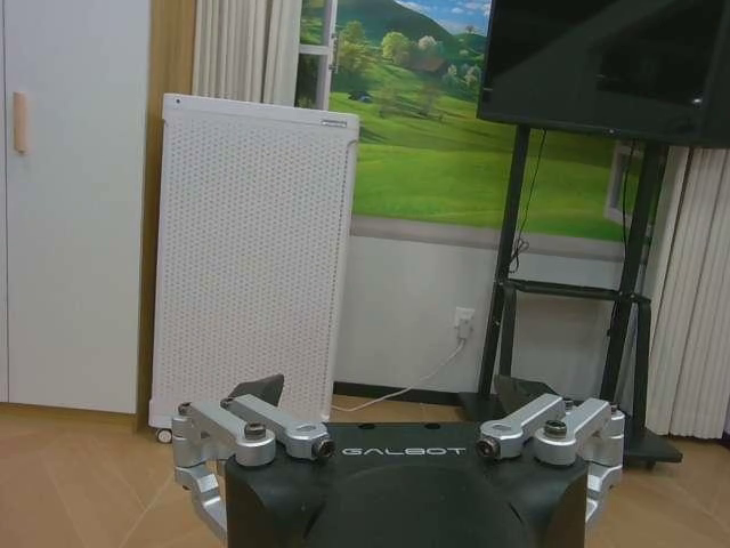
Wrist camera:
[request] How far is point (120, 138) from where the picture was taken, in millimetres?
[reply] 1289 mm
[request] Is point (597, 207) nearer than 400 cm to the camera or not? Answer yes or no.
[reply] Yes
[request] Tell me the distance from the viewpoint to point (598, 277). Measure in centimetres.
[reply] 187.8 cm
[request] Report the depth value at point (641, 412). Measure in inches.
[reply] 64.5 in
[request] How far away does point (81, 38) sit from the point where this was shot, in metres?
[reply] 1.245 m
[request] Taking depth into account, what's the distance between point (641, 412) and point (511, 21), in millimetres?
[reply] 1456 mm
